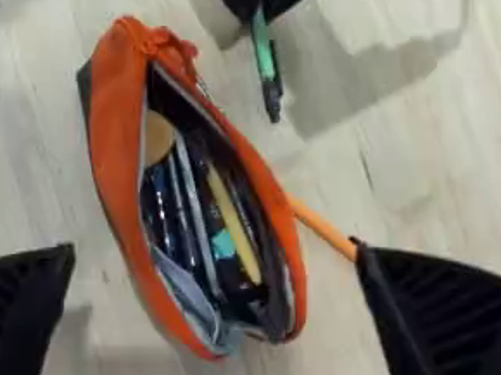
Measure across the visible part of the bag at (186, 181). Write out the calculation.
True span ~ 22.0 cm
Edge pixels: (119, 19), (251, 336)
Span in the image = sqrt((251 - 119)**2 + (336 - 19)**2) = 343 px
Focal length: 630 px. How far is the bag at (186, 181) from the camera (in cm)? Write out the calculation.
Depth = focal length * true span / span in the image = 630 * 22.0 / 343 = 40.4 cm
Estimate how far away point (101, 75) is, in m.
0.403
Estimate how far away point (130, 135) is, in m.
0.359
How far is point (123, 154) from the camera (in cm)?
36.3
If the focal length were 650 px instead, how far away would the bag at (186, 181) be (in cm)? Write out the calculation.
Depth = focal length * true span / span in the image = 650 * 22.0 / 343 = 41.7 cm
